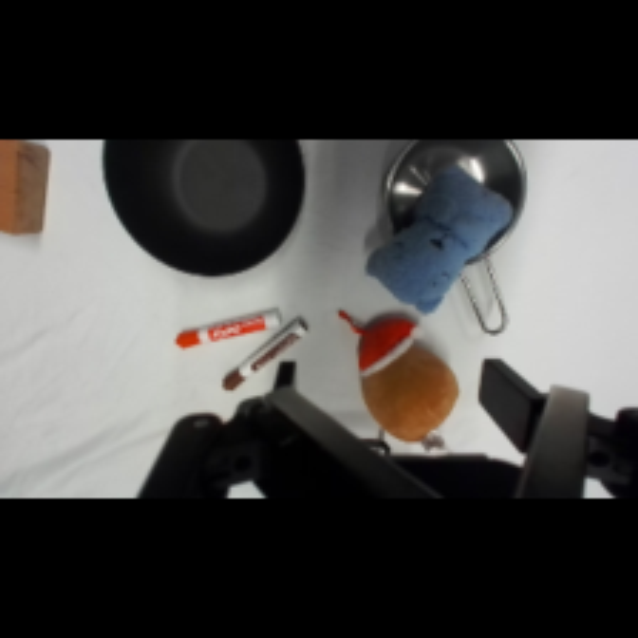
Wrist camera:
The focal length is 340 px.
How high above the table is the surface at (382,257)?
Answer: Approx. 70 mm.
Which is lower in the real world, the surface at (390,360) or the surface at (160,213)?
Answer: The surface at (160,213).
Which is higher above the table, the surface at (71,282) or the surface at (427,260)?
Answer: The surface at (427,260).
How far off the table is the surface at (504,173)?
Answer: Approx. 30 mm.
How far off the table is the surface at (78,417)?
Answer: Approx. 0 mm.
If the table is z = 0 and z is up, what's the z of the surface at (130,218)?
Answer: Approx. 53 mm.
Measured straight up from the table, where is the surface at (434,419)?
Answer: Approx. 79 mm.
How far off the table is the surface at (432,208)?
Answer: Approx. 75 mm.
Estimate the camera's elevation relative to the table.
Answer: Approx. 389 mm.
